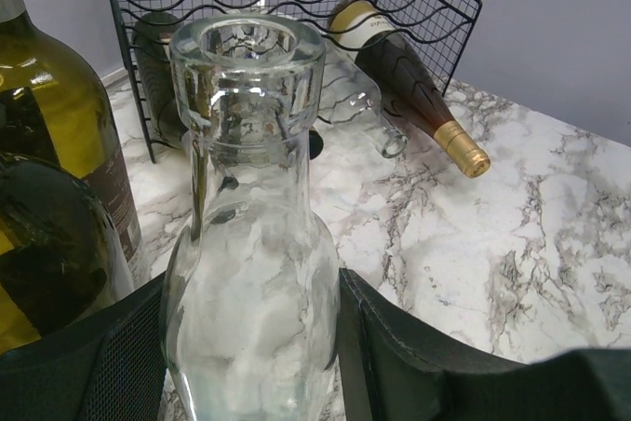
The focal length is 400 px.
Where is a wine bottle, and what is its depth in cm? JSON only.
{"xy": [387, 60], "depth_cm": 49.4}
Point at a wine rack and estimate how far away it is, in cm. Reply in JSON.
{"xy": [436, 22], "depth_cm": 58.9}
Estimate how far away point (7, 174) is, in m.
0.110
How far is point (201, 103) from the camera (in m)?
0.081
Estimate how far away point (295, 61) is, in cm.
7.9
